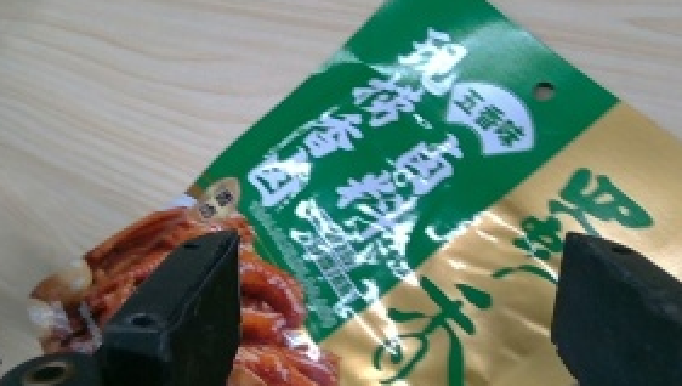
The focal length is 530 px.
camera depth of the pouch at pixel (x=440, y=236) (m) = 0.181
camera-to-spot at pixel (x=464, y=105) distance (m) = 0.202
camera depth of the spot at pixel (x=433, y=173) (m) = 0.193
